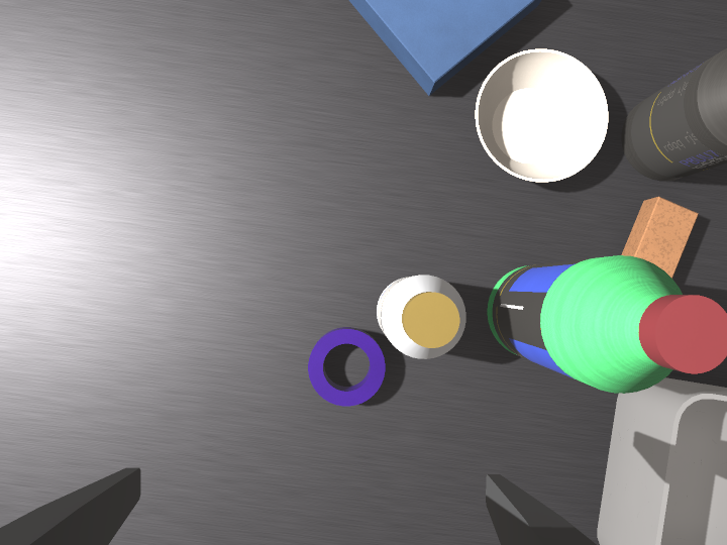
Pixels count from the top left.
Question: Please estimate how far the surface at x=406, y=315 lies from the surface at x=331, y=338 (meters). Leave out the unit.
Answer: 0.10

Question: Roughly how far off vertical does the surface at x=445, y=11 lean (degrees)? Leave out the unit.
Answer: 90

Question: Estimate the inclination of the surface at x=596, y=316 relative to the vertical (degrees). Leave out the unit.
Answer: 27

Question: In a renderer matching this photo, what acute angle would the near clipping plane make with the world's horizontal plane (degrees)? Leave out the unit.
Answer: 2

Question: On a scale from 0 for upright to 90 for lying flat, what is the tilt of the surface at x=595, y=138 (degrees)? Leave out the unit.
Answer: 25

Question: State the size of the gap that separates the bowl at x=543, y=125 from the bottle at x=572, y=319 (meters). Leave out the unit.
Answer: 0.05

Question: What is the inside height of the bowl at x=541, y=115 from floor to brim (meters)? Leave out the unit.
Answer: 0.03

